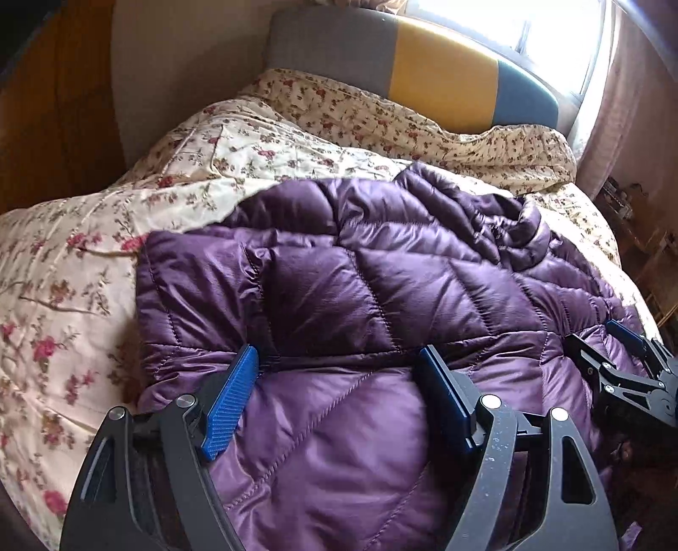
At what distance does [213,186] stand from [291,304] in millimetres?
173

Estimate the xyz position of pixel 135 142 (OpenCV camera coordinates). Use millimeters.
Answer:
(-879, -617, 748)

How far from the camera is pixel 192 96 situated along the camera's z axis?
2.341 ft

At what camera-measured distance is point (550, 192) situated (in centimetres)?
69.6

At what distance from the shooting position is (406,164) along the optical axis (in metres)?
0.456

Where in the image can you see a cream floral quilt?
[85, 276]

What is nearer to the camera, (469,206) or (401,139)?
(469,206)

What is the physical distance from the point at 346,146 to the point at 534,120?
0.751 meters

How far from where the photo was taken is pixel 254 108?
0.490 meters

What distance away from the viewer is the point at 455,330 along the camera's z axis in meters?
0.114

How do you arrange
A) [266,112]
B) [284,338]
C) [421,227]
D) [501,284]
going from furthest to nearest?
[266,112] > [421,227] > [501,284] > [284,338]

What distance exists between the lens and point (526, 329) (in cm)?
12.5

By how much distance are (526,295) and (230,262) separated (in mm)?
184

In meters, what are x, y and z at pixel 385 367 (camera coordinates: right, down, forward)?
(0.021, 0.037, 0.111)

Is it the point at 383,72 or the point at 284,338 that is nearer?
the point at 284,338

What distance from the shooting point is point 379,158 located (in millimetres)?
437

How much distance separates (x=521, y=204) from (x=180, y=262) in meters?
0.319

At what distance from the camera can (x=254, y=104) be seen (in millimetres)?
493
